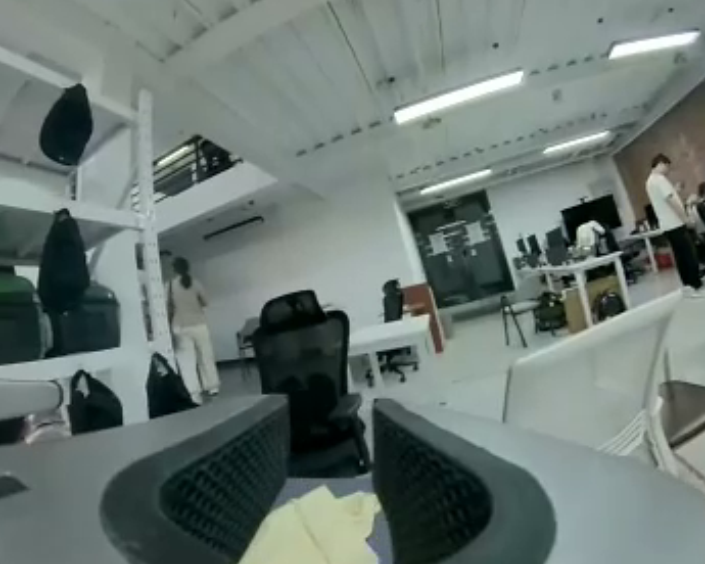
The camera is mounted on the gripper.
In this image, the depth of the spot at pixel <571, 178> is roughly 439 centimetres.
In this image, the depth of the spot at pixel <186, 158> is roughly 369 centimetres.
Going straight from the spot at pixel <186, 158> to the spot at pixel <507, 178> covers 485 centimetres.
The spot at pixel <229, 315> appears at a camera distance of 435 centimetres.
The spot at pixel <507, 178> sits 452 centimetres from the camera.
